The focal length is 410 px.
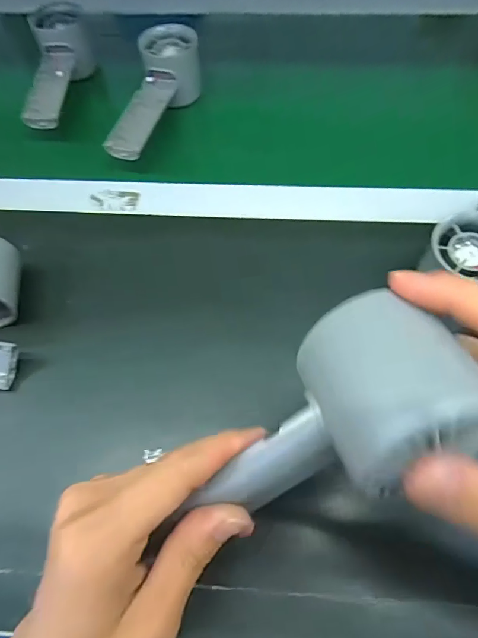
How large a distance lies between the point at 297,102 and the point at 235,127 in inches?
5.35

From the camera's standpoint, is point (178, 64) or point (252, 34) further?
point (252, 34)

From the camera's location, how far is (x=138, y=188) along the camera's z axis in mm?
378

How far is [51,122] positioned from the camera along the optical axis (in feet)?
1.285

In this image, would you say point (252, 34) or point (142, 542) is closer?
point (142, 542)

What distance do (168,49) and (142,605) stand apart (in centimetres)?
45.0

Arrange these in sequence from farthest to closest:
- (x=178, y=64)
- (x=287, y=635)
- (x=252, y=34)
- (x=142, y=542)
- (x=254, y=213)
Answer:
(x=252, y=34) → (x=178, y=64) → (x=254, y=213) → (x=287, y=635) → (x=142, y=542)

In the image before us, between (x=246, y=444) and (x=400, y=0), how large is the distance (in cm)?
66.1

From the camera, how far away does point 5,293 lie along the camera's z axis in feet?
0.938

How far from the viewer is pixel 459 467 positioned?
0.407 feet

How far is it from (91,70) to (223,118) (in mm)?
407

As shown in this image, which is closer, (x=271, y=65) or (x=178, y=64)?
(x=178, y=64)

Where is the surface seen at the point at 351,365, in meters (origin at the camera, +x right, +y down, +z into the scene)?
(0.039, 0.016, 0.140)

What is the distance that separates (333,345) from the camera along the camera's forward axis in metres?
0.146

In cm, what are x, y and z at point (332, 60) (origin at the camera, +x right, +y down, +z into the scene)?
(18.5, -51.1, 81.3)

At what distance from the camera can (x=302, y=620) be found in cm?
23.7

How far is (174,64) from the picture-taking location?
0.402 metres

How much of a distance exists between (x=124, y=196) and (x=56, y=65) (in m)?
0.168

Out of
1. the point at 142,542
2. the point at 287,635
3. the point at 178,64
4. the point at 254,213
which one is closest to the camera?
the point at 142,542

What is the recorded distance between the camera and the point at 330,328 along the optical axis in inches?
5.79

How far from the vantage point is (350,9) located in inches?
21.89

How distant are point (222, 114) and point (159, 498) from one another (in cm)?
83.5

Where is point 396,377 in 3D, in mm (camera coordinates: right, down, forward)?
(50, 19, 130)
